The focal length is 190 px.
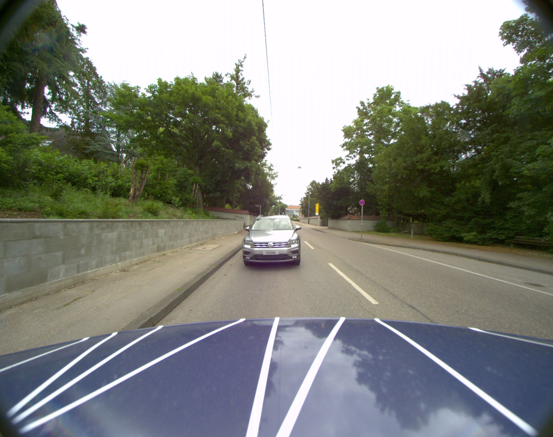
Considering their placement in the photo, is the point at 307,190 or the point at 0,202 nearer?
the point at 0,202

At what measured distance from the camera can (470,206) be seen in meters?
13.0

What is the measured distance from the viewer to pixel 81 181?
24.3ft

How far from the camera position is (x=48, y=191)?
5251mm

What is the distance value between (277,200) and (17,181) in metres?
33.5

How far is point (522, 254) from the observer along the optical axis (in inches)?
369

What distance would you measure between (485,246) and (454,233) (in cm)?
158

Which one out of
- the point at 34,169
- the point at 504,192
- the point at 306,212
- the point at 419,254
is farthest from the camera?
the point at 306,212

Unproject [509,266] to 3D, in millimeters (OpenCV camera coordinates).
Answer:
(8382, 1659, 7009)

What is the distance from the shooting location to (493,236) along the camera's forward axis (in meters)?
11.3

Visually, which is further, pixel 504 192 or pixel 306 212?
pixel 306 212

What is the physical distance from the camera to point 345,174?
22.0m

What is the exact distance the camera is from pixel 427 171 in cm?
1399

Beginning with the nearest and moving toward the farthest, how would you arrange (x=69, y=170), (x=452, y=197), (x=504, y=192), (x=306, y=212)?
(x=69, y=170), (x=504, y=192), (x=452, y=197), (x=306, y=212)

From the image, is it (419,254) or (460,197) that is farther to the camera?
(460,197)

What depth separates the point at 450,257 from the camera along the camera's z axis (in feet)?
29.4

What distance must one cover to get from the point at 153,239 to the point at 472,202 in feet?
55.7

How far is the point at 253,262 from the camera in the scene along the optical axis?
5.58 meters

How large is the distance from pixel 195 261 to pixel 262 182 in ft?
71.6

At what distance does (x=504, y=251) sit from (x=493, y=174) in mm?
4081

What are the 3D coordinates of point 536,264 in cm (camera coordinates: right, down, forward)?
(984, 167, 737)

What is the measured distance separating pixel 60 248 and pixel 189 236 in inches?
199

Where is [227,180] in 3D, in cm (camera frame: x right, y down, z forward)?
(-509, -408, 1981)
